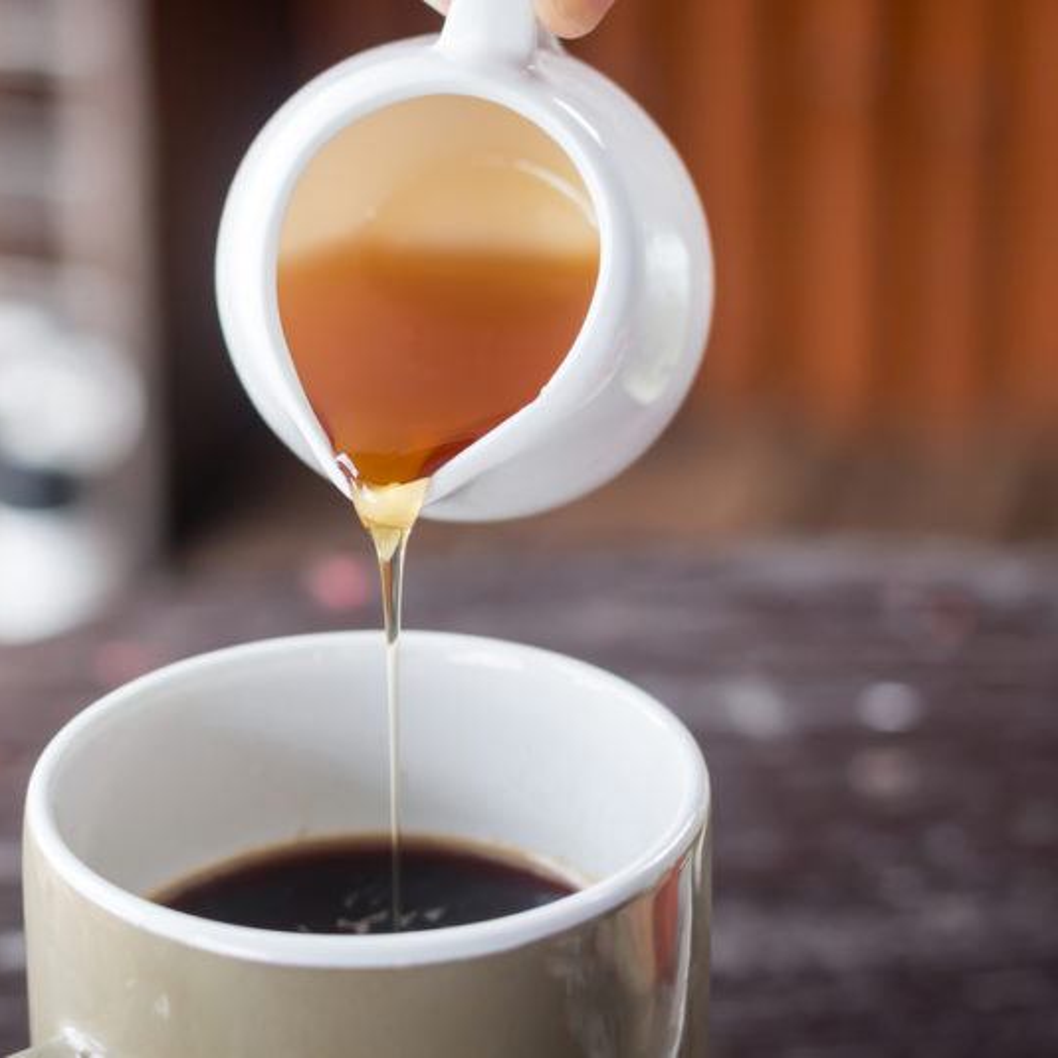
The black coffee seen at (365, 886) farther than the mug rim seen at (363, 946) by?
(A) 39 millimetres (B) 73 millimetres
(B) 73 millimetres

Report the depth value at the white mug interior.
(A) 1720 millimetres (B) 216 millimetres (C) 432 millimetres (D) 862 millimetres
(C) 432 millimetres

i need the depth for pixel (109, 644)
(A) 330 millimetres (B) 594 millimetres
(B) 594 millimetres

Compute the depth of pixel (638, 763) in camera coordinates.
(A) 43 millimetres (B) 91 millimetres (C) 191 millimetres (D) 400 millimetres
(D) 400 millimetres

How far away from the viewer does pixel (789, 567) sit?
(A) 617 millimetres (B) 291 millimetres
(A) 617 millimetres

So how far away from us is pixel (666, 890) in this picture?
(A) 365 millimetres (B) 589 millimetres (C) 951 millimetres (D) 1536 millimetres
(A) 365 millimetres

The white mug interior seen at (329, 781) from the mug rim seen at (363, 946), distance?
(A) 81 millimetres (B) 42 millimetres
(A) 81 millimetres

